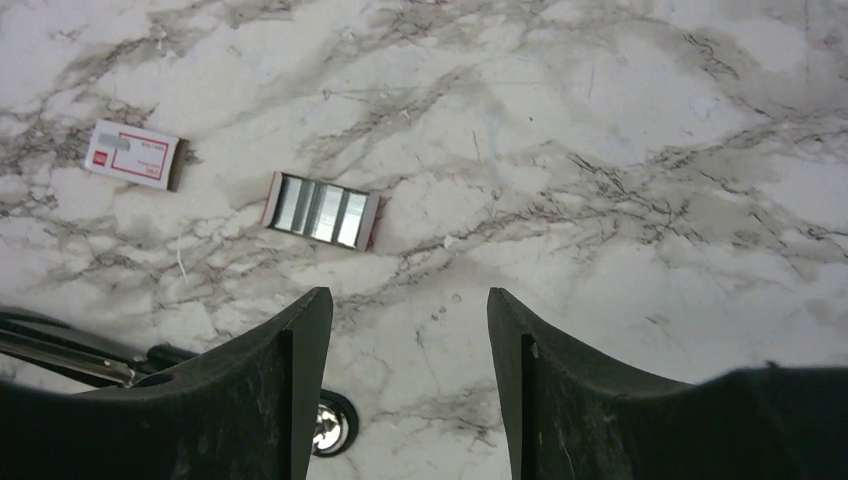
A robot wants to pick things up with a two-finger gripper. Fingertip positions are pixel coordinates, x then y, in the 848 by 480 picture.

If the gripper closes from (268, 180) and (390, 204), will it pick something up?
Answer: Yes

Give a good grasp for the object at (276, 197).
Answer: [[264, 193], [384, 230]]

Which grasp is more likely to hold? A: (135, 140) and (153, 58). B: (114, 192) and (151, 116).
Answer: B

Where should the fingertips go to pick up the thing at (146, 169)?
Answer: [[129, 196], [150, 117]]

